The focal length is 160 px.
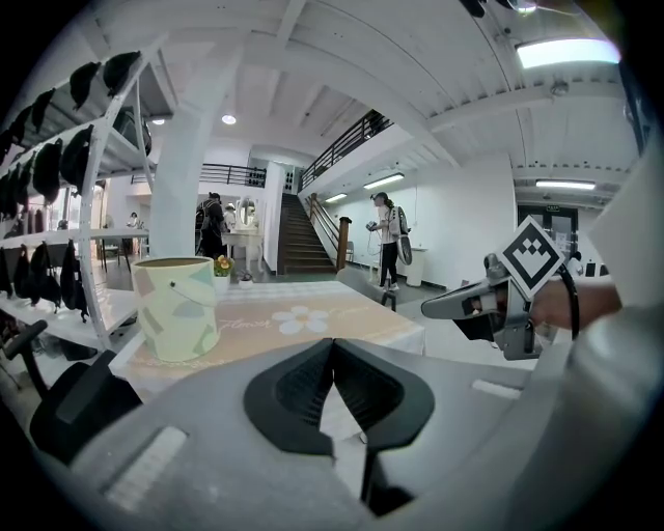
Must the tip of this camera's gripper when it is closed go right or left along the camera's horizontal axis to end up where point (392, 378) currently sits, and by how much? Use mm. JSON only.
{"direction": "right", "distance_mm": 19}

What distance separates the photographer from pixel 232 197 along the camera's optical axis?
4.873m

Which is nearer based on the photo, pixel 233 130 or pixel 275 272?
pixel 275 272

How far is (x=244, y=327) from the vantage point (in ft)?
1.227

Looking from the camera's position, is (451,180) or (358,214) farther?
(358,214)

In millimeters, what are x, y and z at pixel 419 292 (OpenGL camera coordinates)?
(1521, -514, -2455)

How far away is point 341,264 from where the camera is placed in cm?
360.7

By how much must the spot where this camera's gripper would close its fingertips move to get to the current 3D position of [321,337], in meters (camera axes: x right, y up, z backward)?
(-0.034, -0.138, -0.268)

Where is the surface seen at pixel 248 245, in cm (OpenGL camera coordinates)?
(-148.6, 32.3, -261.4)

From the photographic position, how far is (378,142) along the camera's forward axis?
2408 millimetres

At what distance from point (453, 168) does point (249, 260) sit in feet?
13.962

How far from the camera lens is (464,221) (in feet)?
7.382

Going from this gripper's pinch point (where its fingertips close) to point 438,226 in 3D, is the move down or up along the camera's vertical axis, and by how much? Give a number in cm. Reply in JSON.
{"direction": "up", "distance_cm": 77.7}

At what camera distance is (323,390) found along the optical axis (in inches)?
3.44

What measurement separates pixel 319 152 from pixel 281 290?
6.391m

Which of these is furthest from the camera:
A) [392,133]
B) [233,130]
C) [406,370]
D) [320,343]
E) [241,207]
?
[233,130]

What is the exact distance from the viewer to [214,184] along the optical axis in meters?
4.535

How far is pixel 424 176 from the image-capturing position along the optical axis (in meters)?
2.832

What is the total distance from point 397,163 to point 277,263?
3327 millimetres

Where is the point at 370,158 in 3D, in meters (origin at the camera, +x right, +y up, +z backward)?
(0.764, 2.024, -2.629)

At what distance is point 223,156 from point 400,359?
7168 millimetres

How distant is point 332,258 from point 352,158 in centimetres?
244.3

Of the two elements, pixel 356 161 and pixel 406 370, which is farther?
pixel 356 161

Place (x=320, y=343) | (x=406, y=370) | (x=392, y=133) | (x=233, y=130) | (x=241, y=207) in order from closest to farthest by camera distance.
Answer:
(x=406, y=370) → (x=320, y=343) → (x=392, y=133) → (x=241, y=207) → (x=233, y=130)

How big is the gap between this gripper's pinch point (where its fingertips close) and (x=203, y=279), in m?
0.295

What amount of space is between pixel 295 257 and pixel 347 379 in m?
3.512

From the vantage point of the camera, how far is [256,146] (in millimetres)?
4781
